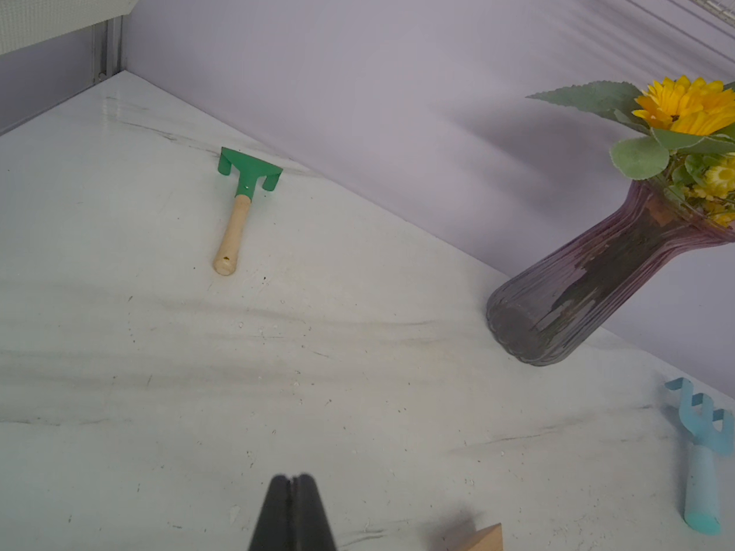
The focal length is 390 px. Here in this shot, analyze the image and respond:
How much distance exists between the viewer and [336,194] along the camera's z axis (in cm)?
54.5

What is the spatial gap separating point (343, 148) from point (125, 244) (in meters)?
0.33

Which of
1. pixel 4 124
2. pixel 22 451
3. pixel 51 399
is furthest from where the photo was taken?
pixel 4 124

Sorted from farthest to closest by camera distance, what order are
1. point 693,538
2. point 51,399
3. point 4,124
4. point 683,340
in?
point 683,340, point 693,538, point 4,124, point 51,399

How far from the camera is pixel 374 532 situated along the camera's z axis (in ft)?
0.96

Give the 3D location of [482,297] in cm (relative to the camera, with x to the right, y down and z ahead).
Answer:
(14.3, 2.7, 55.3)

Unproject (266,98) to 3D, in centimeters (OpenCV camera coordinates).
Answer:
(-14.4, -23.1, 53.1)

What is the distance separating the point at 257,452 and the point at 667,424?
0.54m

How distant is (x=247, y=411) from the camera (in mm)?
297

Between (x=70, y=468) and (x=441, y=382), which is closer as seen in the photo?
(x=70, y=468)

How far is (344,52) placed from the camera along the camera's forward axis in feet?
1.61

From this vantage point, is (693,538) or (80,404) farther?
(693,538)

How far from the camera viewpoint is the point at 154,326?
0.30 metres

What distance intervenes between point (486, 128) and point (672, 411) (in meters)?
0.42

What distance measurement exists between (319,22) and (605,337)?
56.3 cm

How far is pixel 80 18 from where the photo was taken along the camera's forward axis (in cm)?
26.2

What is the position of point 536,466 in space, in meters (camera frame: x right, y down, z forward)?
(0.157, 0.172, 0.417)

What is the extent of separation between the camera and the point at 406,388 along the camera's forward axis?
393mm

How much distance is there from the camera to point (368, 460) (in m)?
0.33

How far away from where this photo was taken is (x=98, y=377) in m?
0.25

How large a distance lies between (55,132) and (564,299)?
0.57m

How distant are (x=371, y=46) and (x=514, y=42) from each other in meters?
0.16

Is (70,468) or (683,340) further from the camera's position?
(683,340)
